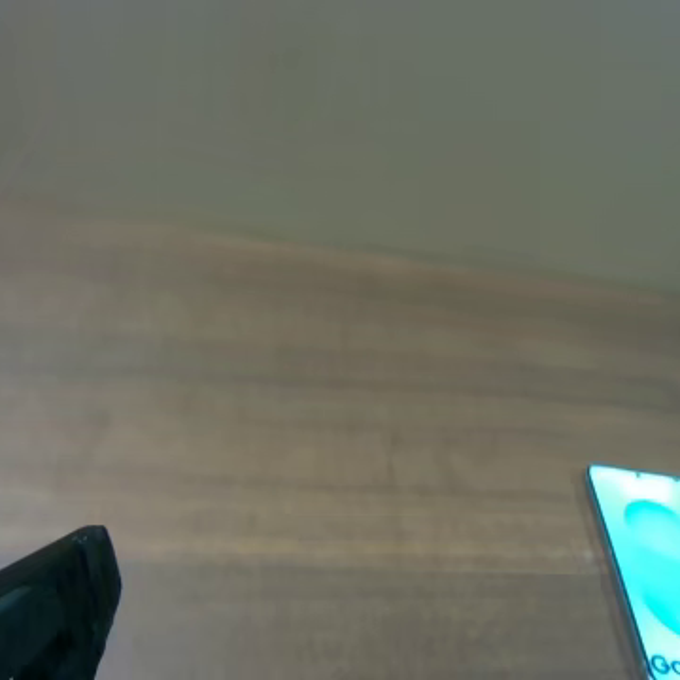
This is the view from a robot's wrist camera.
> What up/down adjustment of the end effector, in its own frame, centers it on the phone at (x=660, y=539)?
Move 18.3 cm down.
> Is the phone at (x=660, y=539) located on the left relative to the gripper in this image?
no
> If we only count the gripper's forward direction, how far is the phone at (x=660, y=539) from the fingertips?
Around 19.4 cm to go.
